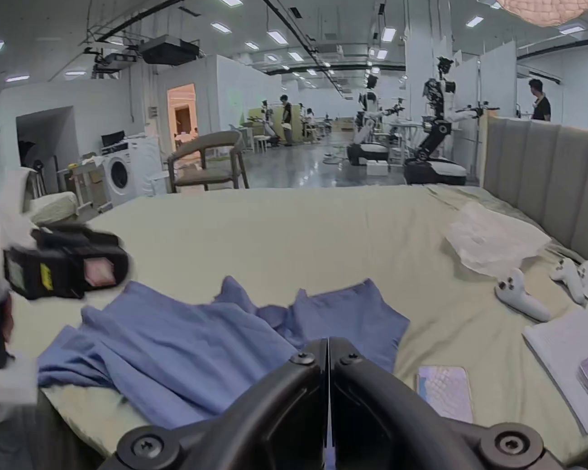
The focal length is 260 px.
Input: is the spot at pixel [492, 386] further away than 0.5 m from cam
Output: no
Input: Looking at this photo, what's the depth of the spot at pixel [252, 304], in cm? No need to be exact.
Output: Around 47 cm.
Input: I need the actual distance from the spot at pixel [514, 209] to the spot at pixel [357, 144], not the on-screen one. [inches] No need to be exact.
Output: I get 141 in.
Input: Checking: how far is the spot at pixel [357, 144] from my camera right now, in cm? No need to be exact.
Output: Approximately 401 cm.
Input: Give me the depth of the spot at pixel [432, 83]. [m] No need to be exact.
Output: About 2.12 m.
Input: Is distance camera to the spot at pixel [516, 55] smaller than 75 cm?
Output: no
